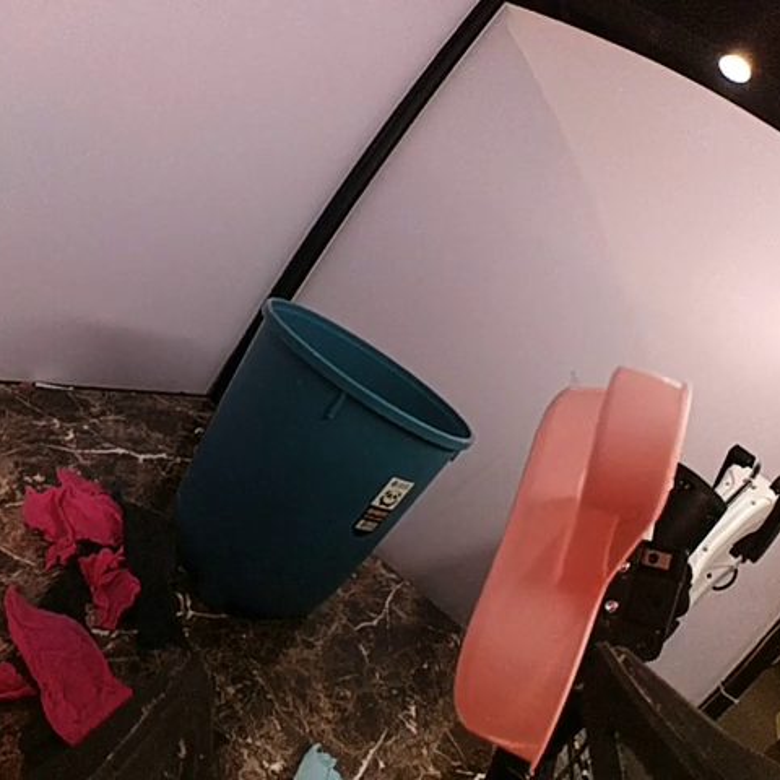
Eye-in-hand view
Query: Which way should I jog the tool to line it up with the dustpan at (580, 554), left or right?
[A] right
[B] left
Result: A
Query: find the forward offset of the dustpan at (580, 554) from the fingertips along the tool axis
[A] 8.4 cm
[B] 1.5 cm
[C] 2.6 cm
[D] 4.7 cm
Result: D
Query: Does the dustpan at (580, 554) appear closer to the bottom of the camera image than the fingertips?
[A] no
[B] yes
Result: A
